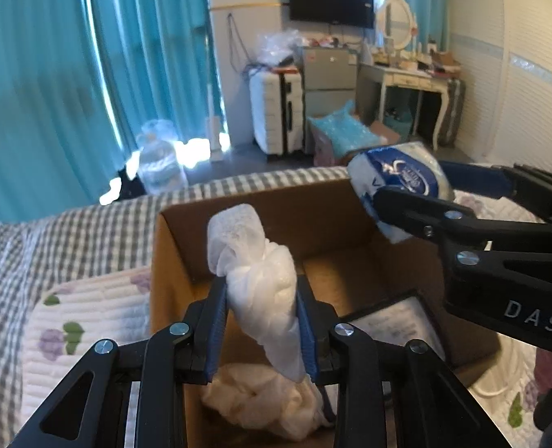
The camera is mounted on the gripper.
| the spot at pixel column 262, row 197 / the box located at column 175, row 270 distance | 9 centimeters |
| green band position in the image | No green band in this image |
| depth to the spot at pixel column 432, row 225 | 9 centimeters |
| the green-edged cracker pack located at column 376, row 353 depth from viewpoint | Green-edged cracker pack not found |
